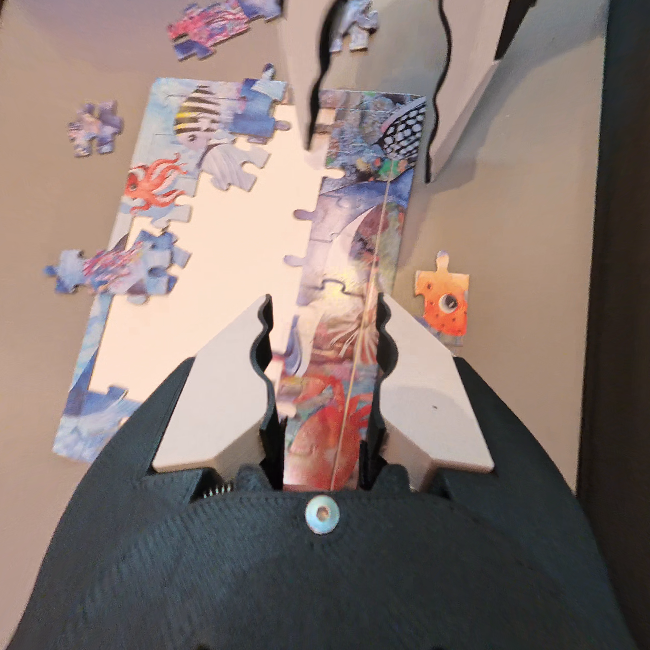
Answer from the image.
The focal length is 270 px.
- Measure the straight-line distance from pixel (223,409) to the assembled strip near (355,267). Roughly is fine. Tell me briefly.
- My estimate is 14 centimeters.
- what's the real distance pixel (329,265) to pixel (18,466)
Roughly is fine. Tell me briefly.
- They're about 27 centimeters apart.
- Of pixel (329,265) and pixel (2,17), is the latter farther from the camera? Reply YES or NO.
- YES
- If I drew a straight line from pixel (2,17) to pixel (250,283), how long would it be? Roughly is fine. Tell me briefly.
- Roughly 35 centimeters in a straight line.
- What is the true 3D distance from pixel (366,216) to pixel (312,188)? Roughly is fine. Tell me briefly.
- Looks like 4 centimeters.
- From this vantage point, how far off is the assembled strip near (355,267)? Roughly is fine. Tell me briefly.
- Estimated at 19 centimeters.
